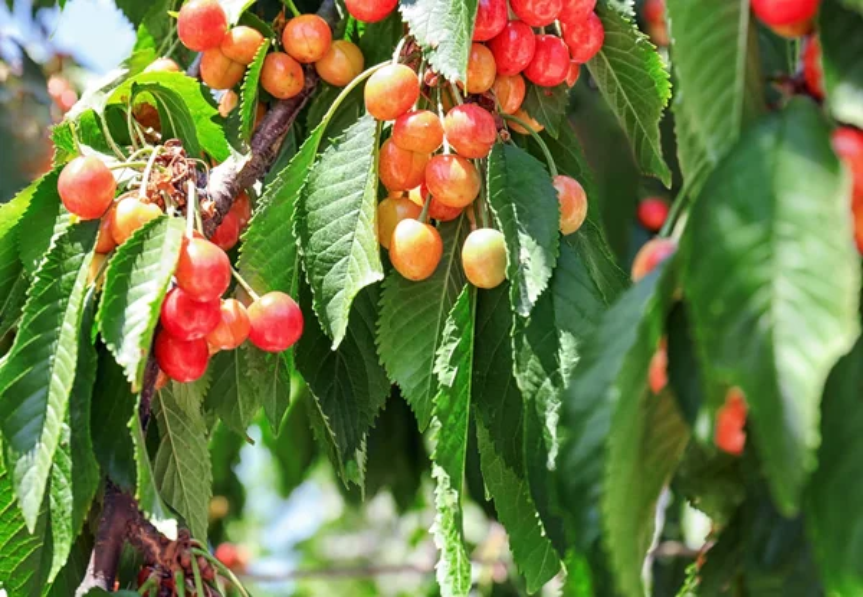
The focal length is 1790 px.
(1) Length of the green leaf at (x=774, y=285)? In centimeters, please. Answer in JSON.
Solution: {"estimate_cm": 8.7}
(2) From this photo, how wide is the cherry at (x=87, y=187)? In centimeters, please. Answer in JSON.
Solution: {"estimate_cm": 1.9}
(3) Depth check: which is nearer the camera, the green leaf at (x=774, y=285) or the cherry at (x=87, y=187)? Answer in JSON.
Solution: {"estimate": "green leaf"}
